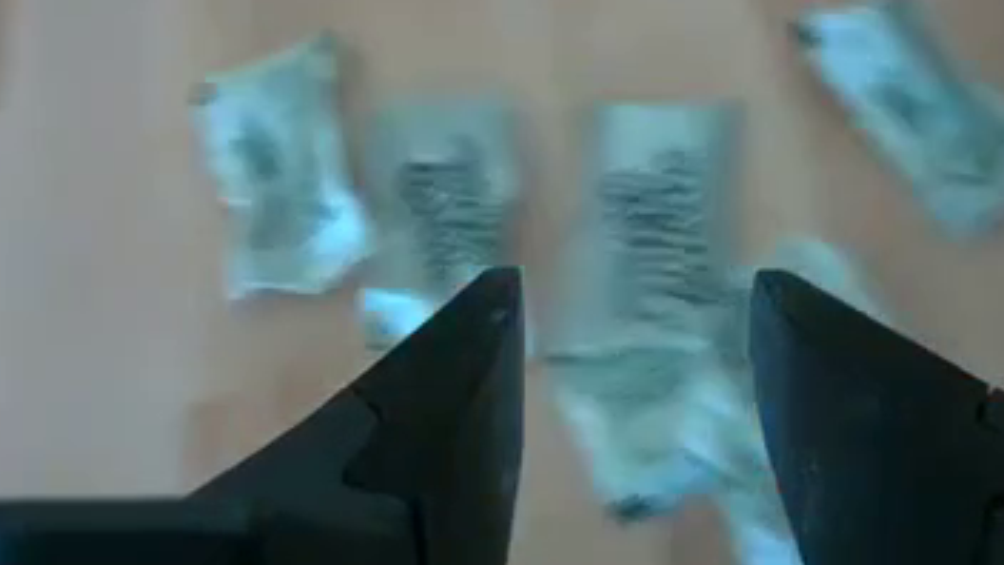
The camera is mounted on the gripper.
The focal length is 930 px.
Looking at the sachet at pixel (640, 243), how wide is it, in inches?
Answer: 1.3
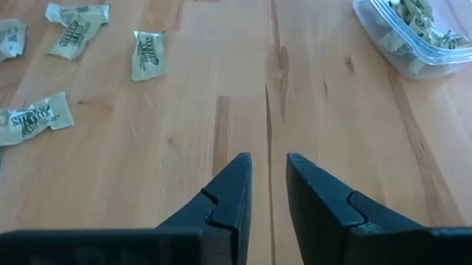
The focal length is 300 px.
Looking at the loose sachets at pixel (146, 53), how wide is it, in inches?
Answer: 1.2
